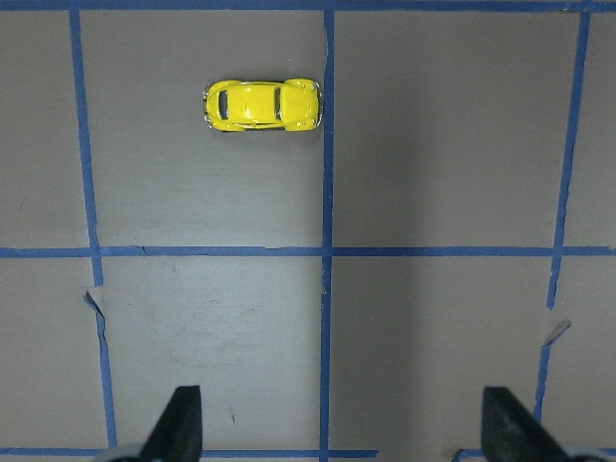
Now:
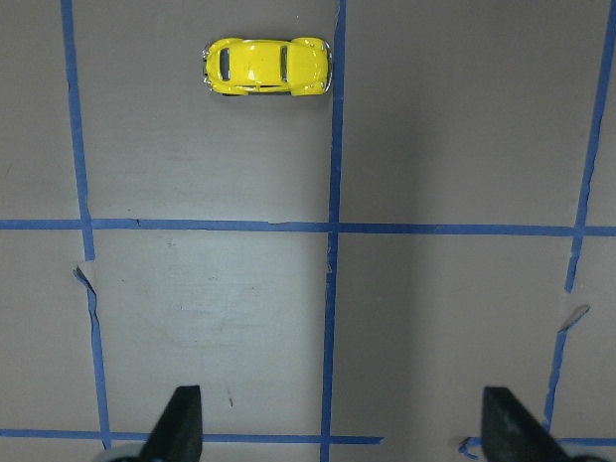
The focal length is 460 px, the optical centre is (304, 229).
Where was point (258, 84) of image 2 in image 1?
[255, 123]
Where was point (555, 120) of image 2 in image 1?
[531, 149]
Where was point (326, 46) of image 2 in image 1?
[316, 86]
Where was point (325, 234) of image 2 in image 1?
[319, 258]
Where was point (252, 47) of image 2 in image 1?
[249, 89]
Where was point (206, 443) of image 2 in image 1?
[207, 458]
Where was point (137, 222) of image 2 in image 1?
[143, 249]
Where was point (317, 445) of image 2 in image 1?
[316, 459]
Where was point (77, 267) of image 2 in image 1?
[86, 292]
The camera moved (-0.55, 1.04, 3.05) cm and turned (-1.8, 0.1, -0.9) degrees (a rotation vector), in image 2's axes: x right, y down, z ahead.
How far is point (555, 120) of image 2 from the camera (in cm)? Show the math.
In image 1: (531, 149)
Lens distortion: small
Corrected for the turn = (531, 149) rotated by (1.8, -0.1, 0.9) degrees = (533, 138)
Disparity in x = 533 − 555 = -22 px
Pixels from centre = 533 − 304 = 229 px
Depth = (focal length × move right − pixels from centre × move ahead) ÷ disparity = (460 × (-0.55) − 229 × 3.05) ÷ (-22) = (-253 − 698.45) ÷ (-22) = -951.45 ÷ (-22) = 43.2 cm
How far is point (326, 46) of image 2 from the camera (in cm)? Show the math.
In image 1: (316, 86)
Lens distortion: small
Corrected for the turn = (316, 86) rotated by (1.8, -0.1, 0.9) degrees = (318, 70)
Disparity in y = 70 − 46 = 24 px
Pixels from centre = 70 − 229 = -159 px
Depth = (focal length × move down − pixels from centre × move ahead) ÷ disparity = (460 × 1.04 − (-159) × 3.05) ÷ 24 = (478.4 − (-484.95)) ÷ 24 = 963.35 ÷ 24 = 40.1 cm
